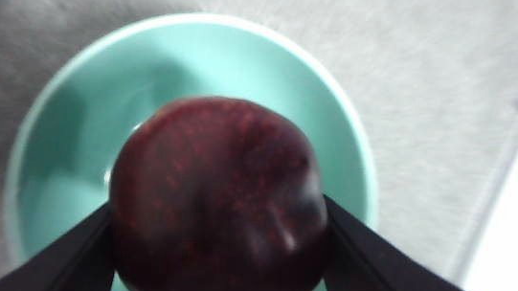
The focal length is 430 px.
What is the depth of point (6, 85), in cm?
19.4
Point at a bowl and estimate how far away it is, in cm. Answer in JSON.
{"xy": [160, 59], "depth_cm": 17.3}
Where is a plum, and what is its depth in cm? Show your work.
Location: (219, 215)
Edges: (111, 219), (324, 203)
Size in the image = sqrt((324 - 111)**2 + (219 - 203)**2) = 214 px
Physical size ~ 5.1 cm
Depth = focal length * physical size / size in the image = 430 * 5.1 / 214 = 10.2 cm
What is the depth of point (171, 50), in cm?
17.0
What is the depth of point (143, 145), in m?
0.105
